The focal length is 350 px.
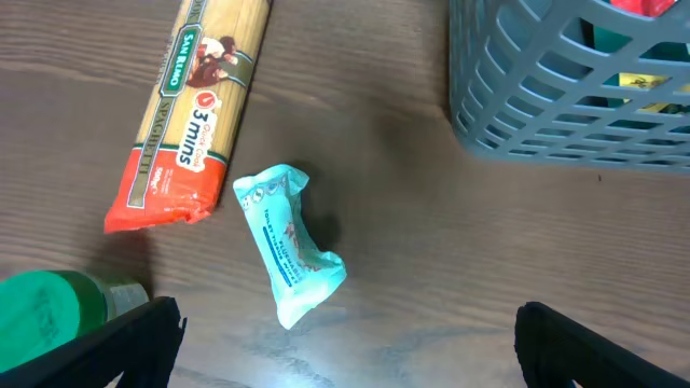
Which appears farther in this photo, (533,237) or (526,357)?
(533,237)

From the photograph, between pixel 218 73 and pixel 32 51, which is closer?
pixel 218 73

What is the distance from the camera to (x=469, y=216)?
12.37 inches

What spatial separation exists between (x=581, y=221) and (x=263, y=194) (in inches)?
11.02

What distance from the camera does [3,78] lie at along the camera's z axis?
35.4cm

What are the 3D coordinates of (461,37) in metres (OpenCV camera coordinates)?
(0.085, -0.117, 0.258)

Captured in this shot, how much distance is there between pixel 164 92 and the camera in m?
0.320

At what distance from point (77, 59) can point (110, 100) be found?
0.213 ft

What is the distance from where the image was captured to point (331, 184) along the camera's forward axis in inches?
12.69

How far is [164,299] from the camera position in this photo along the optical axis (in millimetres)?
92

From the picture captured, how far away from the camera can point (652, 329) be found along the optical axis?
289 millimetres

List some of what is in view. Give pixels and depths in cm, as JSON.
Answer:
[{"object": "green-capped bottle", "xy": [54, 314], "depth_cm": 21.4}]

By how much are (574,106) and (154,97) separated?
0.333 metres

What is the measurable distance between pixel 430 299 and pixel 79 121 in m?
0.374

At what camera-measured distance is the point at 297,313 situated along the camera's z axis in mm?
268

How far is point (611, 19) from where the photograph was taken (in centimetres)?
12.9

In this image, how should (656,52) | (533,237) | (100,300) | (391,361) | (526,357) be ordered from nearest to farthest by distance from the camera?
1. (526,357)
2. (656,52)
3. (100,300)
4. (391,361)
5. (533,237)

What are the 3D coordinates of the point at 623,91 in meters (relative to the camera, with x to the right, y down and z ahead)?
(0.136, -0.051, 0.170)
